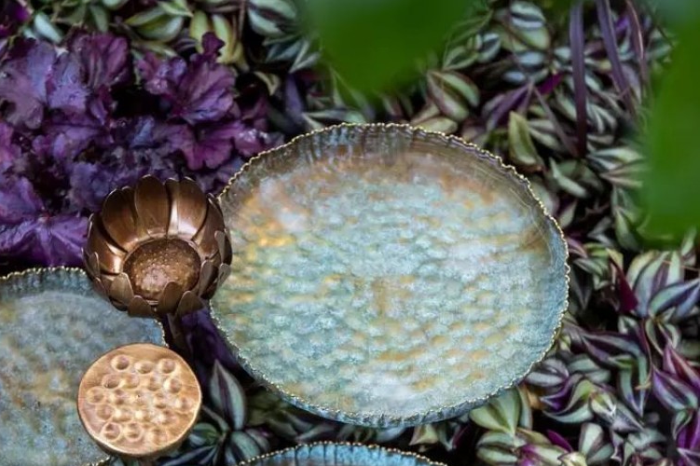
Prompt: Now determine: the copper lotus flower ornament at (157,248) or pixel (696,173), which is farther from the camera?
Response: copper lotus flower ornament at (157,248)

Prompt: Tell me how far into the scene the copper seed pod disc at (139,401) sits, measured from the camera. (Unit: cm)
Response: 104.7

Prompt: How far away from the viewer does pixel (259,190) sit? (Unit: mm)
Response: 1235

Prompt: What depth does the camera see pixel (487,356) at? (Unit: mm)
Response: 1158

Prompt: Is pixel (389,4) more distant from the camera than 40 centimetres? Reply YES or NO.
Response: YES

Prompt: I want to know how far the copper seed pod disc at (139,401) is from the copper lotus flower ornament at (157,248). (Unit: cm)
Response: 14.6

